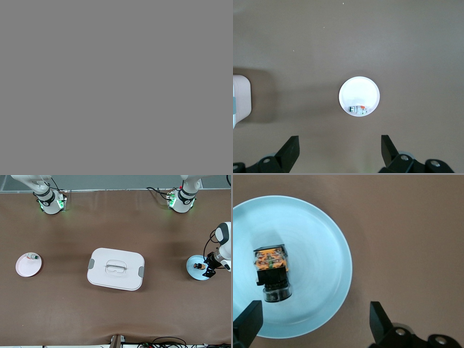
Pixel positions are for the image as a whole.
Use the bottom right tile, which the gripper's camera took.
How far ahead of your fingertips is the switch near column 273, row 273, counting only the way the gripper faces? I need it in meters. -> About 0.055m
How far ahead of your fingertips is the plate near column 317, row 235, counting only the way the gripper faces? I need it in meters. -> About 0.083m
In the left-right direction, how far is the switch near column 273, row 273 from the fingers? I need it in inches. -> 2.1in left
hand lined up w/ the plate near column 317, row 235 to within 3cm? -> No
